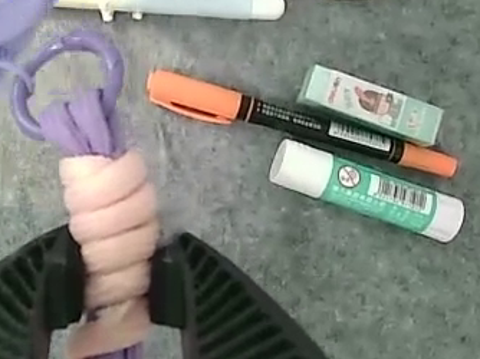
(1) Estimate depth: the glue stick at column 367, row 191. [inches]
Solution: 10.6 in
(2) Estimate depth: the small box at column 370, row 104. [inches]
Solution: 10.7 in
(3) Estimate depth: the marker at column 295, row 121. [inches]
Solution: 10.9 in
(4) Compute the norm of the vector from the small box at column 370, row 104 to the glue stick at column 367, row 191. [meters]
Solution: 0.037 m
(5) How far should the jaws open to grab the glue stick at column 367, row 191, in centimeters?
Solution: 1.9 cm
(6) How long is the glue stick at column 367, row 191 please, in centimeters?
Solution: 8.3 cm
